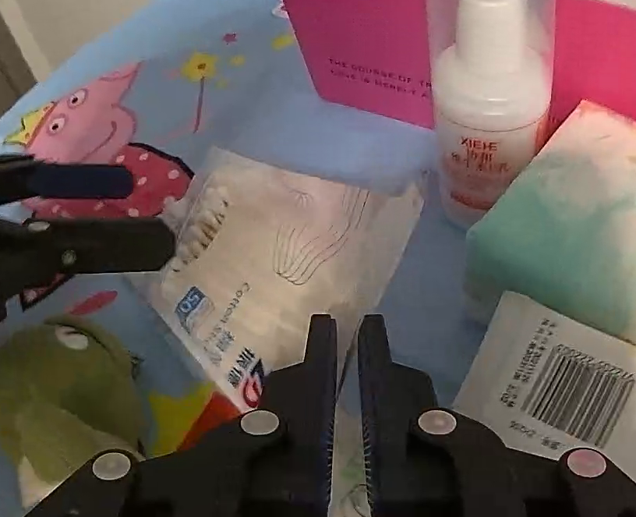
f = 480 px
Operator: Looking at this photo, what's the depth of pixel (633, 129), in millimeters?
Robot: roughly 138 millimeters
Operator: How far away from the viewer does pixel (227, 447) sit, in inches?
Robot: roughly 3.0 inches
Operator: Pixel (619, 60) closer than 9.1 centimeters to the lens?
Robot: no
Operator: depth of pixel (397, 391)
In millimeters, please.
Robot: roughly 91 millimeters
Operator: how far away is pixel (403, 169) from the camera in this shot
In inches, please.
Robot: roughly 8.9 inches
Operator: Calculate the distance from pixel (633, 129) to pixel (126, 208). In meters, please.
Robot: roughly 0.245 meters
